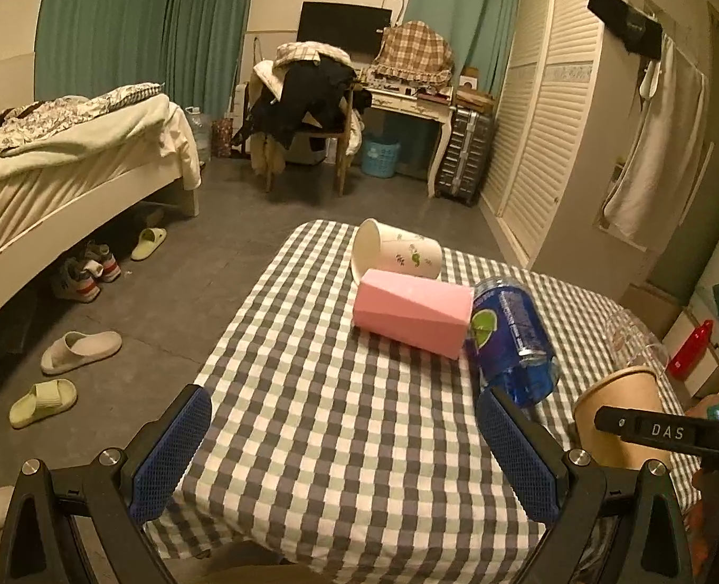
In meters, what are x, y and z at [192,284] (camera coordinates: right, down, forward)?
(-0.611, -0.030, 1.080)

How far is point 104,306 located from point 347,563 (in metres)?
1.167

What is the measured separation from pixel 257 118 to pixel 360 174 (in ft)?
3.486

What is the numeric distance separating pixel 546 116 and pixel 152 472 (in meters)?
1.975

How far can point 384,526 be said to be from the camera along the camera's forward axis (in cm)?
15.3

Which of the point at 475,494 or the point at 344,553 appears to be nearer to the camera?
the point at 344,553

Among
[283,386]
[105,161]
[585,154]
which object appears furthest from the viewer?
[585,154]

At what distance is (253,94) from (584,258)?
1991 mm

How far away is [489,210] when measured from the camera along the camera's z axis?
2.127 metres

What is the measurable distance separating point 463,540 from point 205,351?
0.874 meters

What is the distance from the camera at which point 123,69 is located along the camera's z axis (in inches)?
73.35

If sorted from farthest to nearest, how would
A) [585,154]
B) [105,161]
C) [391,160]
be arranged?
[391,160], [585,154], [105,161]

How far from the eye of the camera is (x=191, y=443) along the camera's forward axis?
0.278 ft

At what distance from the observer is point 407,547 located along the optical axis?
5.70 inches

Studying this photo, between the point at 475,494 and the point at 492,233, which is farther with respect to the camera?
the point at 492,233

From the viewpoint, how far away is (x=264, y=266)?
125.4 cm

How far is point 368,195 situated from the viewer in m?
2.117

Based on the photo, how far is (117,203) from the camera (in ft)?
3.010

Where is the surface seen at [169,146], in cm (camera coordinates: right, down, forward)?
(-78.9, -61.9, 109.3)

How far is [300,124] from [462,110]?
1230mm

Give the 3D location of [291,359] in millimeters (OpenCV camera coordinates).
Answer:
(-53, 53, 247)

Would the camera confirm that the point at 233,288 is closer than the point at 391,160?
Yes

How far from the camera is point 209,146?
91.05 inches
